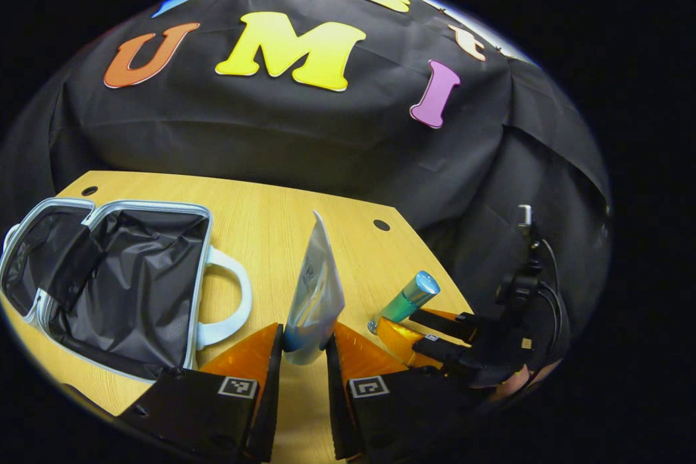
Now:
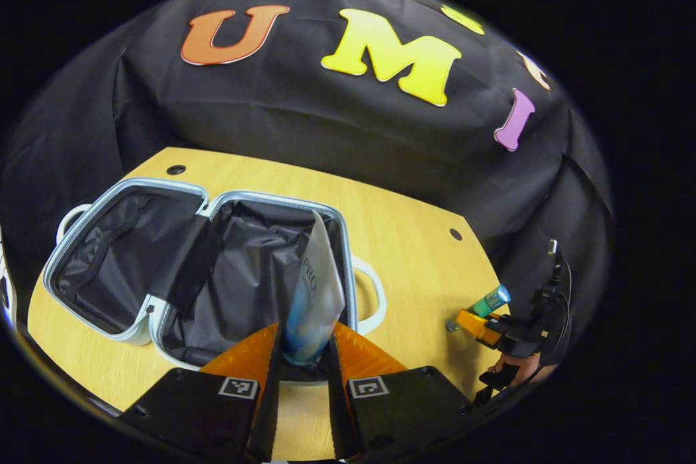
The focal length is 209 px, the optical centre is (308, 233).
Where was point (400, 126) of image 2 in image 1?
[298, 119]
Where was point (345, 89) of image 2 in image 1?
[238, 91]
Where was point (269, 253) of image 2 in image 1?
[142, 258]
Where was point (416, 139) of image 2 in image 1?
[318, 130]
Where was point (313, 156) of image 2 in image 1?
[215, 164]
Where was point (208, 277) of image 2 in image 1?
[89, 280]
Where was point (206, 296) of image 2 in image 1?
[86, 296]
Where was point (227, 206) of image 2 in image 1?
[112, 217]
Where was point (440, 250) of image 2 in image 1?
[359, 243]
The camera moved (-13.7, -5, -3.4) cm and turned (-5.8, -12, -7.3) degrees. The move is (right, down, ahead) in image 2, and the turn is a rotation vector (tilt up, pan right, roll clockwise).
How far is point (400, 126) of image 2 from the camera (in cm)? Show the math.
Same point in image 1: (298, 119)
Lens distortion: too large to triangulate
Estimated depth ≈ 46.6 cm
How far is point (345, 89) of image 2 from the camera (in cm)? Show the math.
Same point in image 1: (238, 91)
Lens distortion: too large to triangulate
Estimated depth ≈ 40.7 cm
